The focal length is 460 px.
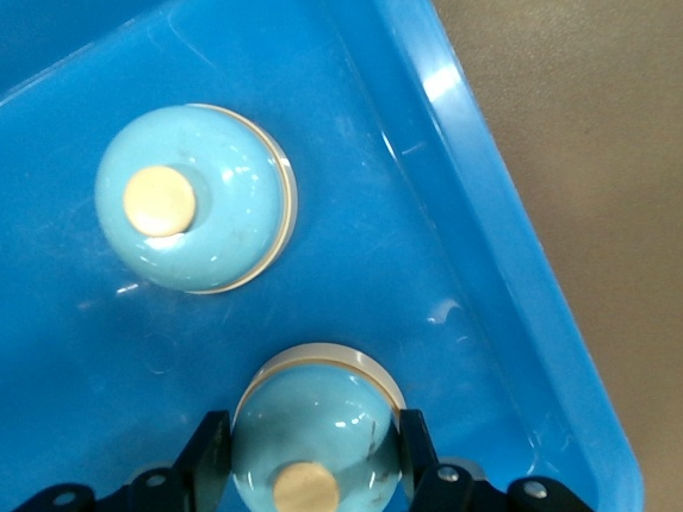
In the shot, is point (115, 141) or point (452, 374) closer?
point (115, 141)

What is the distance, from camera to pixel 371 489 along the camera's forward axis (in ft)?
0.46

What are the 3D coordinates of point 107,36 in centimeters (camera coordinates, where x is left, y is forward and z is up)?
(8.2, 16.2, 7.7)

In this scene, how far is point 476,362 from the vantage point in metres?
0.17

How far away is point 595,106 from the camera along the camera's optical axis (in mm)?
162

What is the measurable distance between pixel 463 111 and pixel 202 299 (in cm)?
11.3

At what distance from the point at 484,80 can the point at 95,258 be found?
0.16m

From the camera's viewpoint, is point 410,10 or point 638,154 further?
point 638,154

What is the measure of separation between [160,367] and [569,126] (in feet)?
0.58

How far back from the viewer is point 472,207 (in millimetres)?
133

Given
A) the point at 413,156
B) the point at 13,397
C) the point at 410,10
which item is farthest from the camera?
the point at 13,397

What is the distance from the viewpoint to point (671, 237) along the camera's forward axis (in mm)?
166

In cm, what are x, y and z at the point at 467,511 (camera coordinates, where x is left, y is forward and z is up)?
(-2.8, 10.0, -5.6)

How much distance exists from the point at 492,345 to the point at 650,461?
8.1 cm

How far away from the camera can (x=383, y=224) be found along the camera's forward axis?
6.60 inches

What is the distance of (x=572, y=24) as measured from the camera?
159 millimetres

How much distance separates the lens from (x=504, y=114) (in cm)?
16.4

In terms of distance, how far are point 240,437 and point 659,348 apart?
15.7 centimetres

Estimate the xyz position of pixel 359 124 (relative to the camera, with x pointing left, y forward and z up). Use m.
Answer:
(-0.006, 0.164, 0.047)

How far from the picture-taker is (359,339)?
17.3 centimetres

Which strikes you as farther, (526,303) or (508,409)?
(508,409)

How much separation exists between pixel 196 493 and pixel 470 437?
10.4cm

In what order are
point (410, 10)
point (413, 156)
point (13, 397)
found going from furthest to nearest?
point (13, 397) > point (413, 156) > point (410, 10)
